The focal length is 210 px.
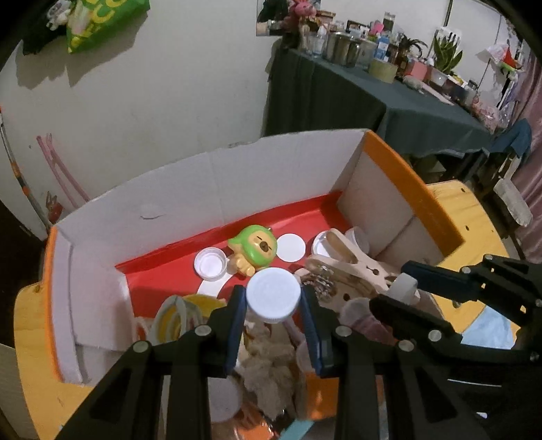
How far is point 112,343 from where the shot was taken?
0.381ft

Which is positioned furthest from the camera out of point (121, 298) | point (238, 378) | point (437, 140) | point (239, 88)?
point (239, 88)

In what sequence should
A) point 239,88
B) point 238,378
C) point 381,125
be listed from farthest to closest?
point 239,88 > point 381,125 > point 238,378

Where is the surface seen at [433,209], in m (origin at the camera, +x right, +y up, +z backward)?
(0.121, 0.010, -0.125)

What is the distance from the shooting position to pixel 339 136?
0.546ft

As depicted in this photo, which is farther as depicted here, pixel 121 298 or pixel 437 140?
pixel 437 140

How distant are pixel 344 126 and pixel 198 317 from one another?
613mm

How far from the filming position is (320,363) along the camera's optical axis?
0.207 ft

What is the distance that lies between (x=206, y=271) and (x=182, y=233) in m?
0.043

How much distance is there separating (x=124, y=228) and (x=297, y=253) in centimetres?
16.6

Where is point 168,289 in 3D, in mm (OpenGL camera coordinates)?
(-102, -67, -184)

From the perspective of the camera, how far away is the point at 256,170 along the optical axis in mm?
165

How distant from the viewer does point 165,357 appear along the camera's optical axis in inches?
2.40

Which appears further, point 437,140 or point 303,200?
point 437,140

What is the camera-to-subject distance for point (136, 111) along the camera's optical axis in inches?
28.91

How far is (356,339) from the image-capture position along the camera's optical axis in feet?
0.221

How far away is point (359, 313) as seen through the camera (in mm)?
140

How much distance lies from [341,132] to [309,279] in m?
0.130

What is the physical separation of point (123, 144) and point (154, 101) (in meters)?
0.273

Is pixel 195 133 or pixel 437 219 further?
pixel 195 133

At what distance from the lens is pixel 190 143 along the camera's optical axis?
3.337 feet

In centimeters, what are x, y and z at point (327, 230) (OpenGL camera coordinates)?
(6.3, -1.1, -23.2)

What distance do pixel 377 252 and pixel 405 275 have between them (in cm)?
9.4
